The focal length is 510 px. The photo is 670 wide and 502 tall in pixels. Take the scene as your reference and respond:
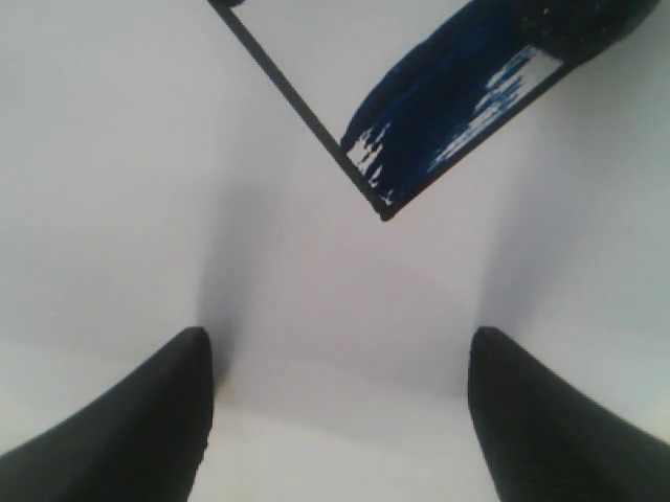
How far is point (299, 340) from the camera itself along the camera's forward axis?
0.131 metres

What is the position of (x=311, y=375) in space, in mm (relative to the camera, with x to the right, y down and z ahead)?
(-6, 38, 132)

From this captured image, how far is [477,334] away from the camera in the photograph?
0.112 m

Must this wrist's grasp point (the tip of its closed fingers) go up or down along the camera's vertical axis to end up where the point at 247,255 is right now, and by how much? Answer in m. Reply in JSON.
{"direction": "up", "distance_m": 0.025}

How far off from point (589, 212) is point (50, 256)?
134 mm

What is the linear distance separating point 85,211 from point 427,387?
0.318ft

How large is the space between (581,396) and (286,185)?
7.7 centimetres

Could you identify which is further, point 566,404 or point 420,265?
point 420,265

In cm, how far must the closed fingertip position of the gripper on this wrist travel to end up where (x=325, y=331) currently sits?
1.3

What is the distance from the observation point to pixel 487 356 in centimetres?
10.5

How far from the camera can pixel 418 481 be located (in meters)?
0.133

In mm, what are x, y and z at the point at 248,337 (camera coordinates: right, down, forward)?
(-22, 28, 132)

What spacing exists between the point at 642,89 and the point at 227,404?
12.7cm

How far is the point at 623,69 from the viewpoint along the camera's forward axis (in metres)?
0.122

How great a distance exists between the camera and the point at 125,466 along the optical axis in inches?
2.95

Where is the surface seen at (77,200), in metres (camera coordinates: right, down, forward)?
(-0.064, -0.007, 0.130)

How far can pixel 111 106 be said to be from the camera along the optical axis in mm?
128

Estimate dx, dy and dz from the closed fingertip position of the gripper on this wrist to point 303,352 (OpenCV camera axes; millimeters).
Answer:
(-9, 0, 12)

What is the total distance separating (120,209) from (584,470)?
11.2 cm

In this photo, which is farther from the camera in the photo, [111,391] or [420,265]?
[420,265]

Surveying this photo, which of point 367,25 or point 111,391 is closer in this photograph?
point 111,391

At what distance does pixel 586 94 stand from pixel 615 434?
80 mm

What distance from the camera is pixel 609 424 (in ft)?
0.256

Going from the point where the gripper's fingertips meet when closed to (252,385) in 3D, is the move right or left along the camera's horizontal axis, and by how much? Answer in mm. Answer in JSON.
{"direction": "left", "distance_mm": 22}

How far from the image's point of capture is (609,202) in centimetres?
12.4
